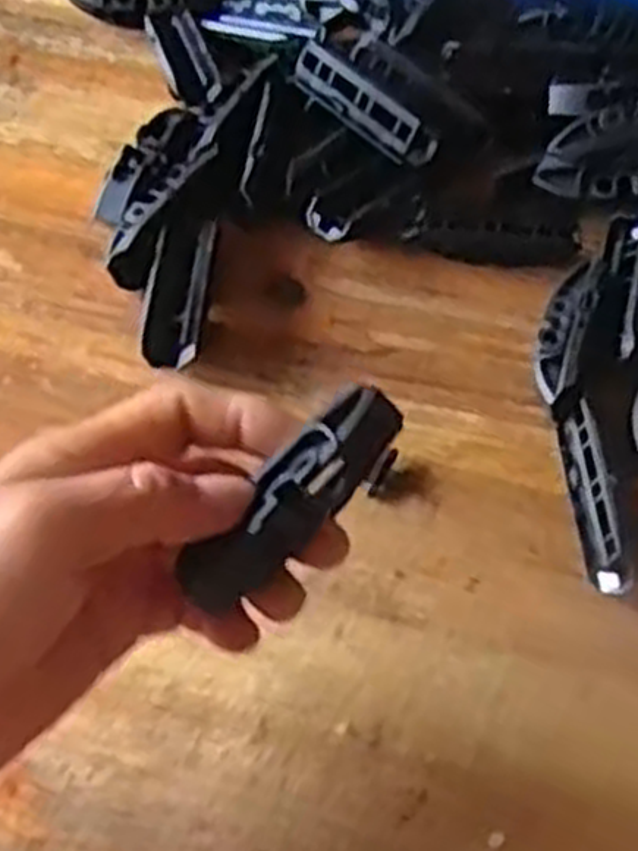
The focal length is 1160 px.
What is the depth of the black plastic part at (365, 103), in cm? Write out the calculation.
Edge pixels: (297, 57), (432, 156)
Actual span ~ 7.0 cm
Span in pixels = sqrt((432 - 297)**2 + (156 - 57)**2) = 167 px
Distance from the camera = focal length * actual span / span in pixels = 1160 * 7.0 / 167 = 48.6 cm
